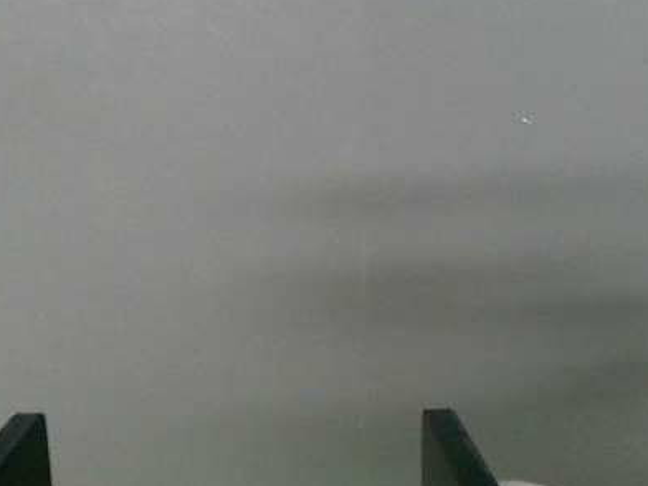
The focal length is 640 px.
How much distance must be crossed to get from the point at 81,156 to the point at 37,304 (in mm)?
150

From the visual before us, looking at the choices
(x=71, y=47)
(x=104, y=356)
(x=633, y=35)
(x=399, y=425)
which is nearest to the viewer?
(x=71, y=47)

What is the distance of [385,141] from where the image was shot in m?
0.557

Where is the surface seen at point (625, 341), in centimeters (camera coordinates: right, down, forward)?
(28.8, 9.4, 63.9)

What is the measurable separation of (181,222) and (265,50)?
167 mm

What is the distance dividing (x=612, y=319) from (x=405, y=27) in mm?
340

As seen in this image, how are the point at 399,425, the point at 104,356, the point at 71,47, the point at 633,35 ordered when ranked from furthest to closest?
the point at 399,425, the point at 104,356, the point at 633,35, the point at 71,47

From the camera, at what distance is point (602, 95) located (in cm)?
55.9

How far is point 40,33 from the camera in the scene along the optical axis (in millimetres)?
503

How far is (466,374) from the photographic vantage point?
63.7 centimetres

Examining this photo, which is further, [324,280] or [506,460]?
[506,460]

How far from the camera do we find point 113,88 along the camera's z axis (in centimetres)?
52.3

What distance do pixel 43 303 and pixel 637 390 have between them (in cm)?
57.9

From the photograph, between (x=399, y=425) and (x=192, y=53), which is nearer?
(x=192, y=53)

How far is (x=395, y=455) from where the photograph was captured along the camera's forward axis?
661mm

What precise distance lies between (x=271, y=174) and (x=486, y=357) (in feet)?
0.898

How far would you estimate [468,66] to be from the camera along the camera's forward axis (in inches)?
21.34

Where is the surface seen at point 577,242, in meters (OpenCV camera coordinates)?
(0.230, -0.001, 0.602)

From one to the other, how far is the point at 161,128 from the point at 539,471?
50.9 centimetres

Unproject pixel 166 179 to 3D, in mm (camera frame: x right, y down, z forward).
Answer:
(-139, -56, 551)

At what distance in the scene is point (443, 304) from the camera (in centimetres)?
61.2

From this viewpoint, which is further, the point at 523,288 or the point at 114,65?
the point at 523,288

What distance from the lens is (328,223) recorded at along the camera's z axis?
0.577 m
